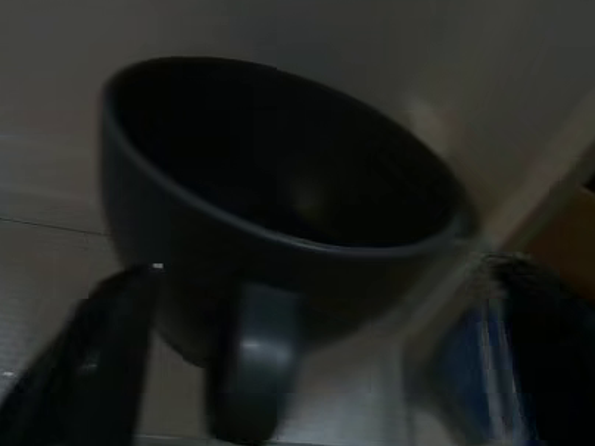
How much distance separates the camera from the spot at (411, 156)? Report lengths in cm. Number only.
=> 21.3
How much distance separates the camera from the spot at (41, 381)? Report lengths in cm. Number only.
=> 7.6
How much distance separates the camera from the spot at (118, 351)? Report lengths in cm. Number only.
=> 8.8
